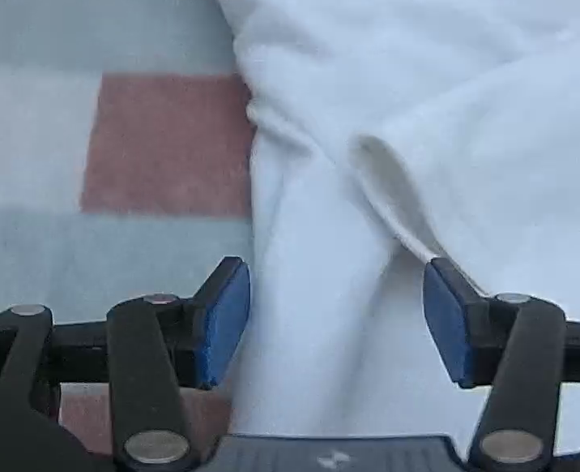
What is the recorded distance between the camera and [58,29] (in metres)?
0.26

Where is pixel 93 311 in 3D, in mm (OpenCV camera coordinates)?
(-62, 25, 183)

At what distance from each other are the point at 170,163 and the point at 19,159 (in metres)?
0.06

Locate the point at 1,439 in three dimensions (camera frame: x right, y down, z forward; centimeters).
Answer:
(-3.6, 2.6, 6.6)

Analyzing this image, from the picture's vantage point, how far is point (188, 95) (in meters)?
0.24

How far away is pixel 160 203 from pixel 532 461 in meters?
0.17

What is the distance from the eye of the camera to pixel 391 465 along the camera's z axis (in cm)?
6.5

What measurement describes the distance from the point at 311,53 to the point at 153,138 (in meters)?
0.07

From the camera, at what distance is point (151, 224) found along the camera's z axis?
0.675ft

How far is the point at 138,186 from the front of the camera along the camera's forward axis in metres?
0.21

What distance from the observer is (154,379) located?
0.278 ft

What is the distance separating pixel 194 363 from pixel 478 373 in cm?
5.2

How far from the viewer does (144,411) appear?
0.08 meters

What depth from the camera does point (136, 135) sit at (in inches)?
8.97

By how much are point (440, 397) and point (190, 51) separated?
182mm

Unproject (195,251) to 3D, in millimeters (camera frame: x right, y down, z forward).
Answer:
(-32, 6, 203)

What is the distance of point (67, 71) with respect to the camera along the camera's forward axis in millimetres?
242

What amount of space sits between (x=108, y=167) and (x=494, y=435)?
181 millimetres
